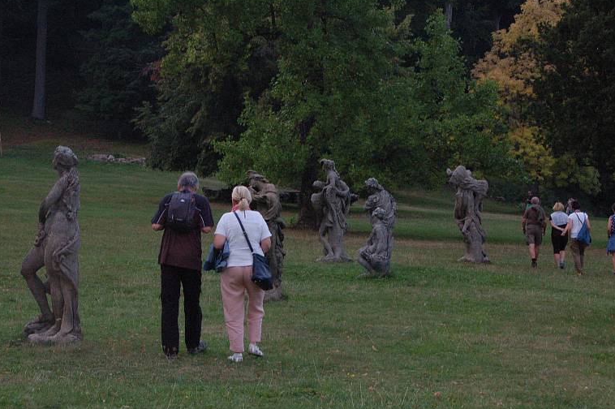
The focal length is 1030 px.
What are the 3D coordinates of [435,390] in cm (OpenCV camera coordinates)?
(124, 181, 999)

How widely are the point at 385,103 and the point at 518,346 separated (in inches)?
840

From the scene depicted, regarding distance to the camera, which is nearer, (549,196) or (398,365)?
(398,365)

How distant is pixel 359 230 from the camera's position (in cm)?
3703

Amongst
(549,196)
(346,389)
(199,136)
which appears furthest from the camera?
(549,196)

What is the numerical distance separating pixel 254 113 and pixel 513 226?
1423 cm

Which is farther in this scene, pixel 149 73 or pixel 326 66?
pixel 149 73

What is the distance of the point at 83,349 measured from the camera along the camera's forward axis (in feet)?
38.0

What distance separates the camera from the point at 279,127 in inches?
1303

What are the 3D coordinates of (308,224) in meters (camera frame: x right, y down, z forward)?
(0.04, 0.69, 35.72)

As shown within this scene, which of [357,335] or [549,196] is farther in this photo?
[549,196]

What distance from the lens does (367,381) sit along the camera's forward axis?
10.4 meters

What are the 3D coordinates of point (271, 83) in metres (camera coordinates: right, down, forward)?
(-1.31, -4.37, 37.22)

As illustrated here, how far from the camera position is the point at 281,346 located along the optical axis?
1256cm

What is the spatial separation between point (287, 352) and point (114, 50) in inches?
2306

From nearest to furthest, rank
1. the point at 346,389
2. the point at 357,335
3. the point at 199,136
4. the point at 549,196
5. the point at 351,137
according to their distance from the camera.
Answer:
the point at 346,389, the point at 357,335, the point at 351,137, the point at 199,136, the point at 549,196

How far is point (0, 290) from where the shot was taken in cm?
1728

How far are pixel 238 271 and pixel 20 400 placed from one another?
122 inches

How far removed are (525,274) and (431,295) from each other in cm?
539

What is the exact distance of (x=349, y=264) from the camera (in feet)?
76.4

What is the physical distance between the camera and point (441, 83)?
36.3m

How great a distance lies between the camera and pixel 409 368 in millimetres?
11256

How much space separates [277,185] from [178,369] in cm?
2426
